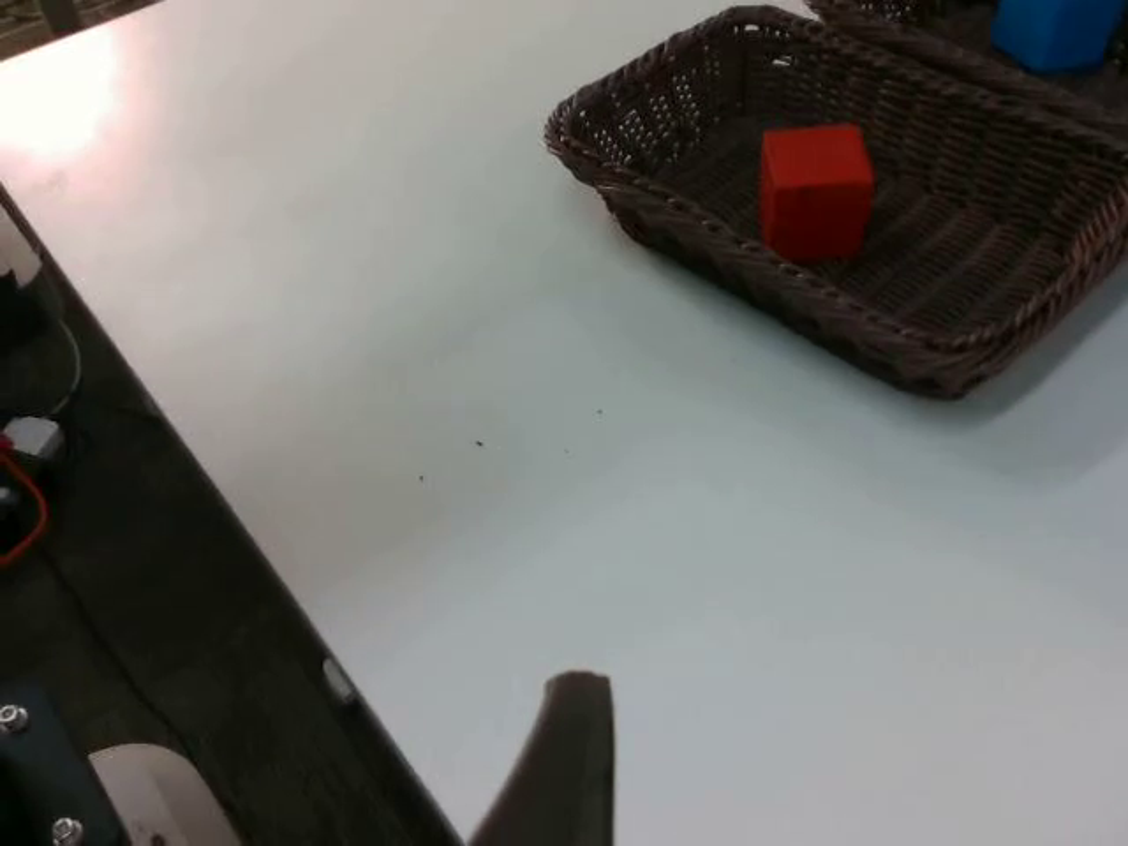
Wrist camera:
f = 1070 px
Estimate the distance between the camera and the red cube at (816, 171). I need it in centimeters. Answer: The camera is 55.1cm from the red cube at (816, 171).
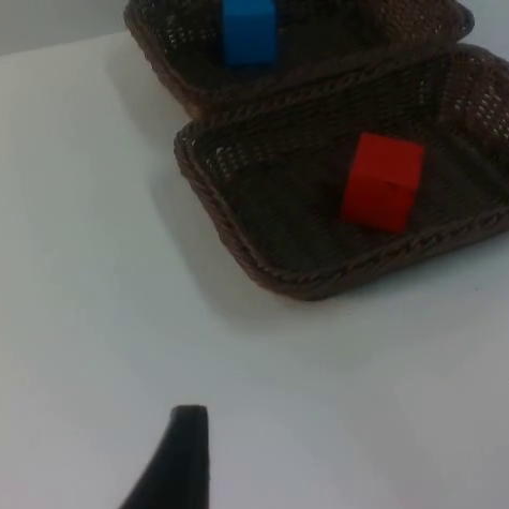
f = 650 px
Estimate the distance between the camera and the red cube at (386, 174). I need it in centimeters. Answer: The camera is 48.3cm from the red cube at (386, 174).
